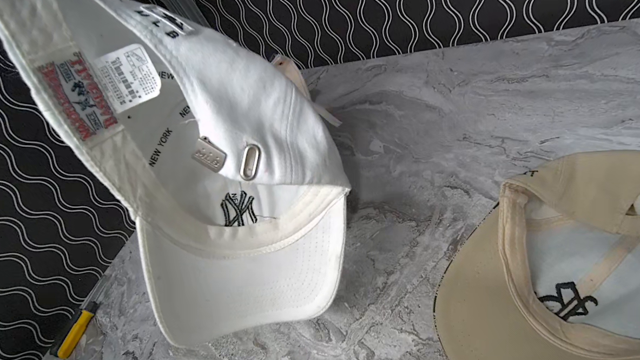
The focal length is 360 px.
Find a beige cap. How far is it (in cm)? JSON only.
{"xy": [600, 286], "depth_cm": 33.6}
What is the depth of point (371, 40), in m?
0.718
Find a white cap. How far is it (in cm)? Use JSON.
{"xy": [203, 139], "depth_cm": 26.5}
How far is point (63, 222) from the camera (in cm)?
68.0
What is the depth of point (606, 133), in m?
0.420
